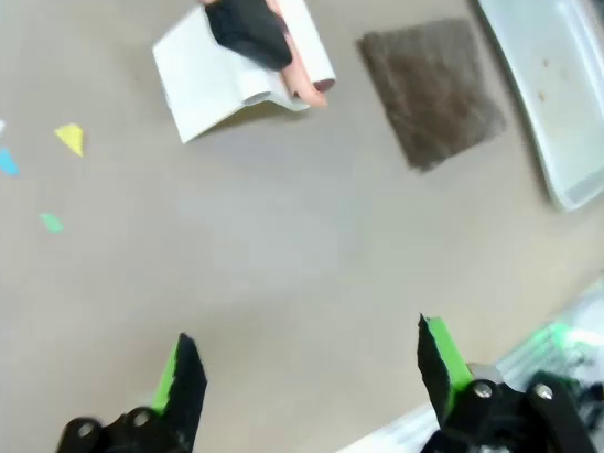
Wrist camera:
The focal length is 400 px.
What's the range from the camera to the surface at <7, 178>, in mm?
295 mm
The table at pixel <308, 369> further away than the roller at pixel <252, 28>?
yes
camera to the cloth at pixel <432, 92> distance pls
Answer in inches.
16.6 in
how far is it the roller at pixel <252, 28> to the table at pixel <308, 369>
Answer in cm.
30.6 cm
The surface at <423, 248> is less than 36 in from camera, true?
yes
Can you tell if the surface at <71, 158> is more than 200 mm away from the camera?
yes
